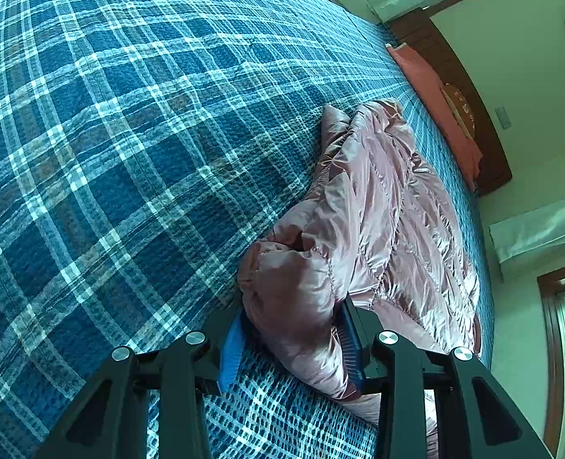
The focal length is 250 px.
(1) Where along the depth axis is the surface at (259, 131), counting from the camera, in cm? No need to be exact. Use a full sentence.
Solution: The depth at the surface at (259, 131) is 17 cm.
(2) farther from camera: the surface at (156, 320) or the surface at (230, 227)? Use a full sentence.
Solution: Of the surface at (156, 320) and the surface at (230, 227), the camera is farther from the surface at (230, 227).
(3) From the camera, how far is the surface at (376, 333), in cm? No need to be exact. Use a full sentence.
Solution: Judging by eye, the surface at (376, 333) is 8 cm from the camera.
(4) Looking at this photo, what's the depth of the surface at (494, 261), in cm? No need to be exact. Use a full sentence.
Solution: Seen from the camera, the surface at (494, 261) lies at a depth of 107 cm.
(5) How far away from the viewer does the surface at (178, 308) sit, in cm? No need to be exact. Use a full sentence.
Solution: The surface at (178, 308) is at a depth of 10 cm.
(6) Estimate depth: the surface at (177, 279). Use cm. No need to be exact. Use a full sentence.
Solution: In this image, the depth of the surface at (177, 279) is roughly 10 cm.
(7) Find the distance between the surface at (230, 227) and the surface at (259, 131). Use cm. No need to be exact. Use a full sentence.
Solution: Taking depth into account, the surface at (230, 227) and the surface at (259, 131) are 8 cm apart.
